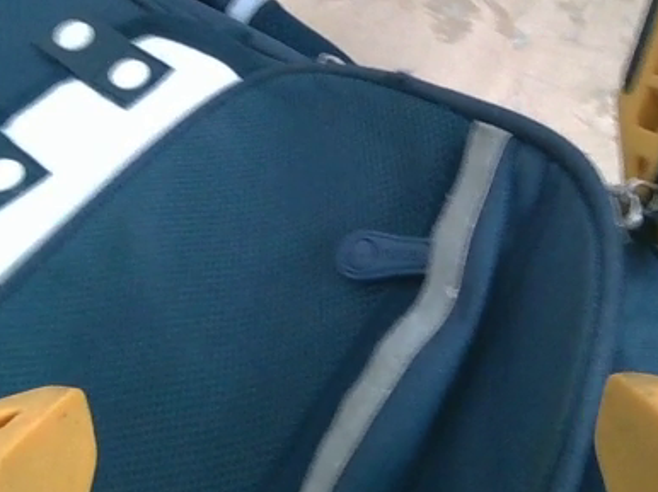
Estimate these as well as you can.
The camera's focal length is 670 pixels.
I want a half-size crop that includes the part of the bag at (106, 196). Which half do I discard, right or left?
right
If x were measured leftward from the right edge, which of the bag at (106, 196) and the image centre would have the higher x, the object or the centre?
the object
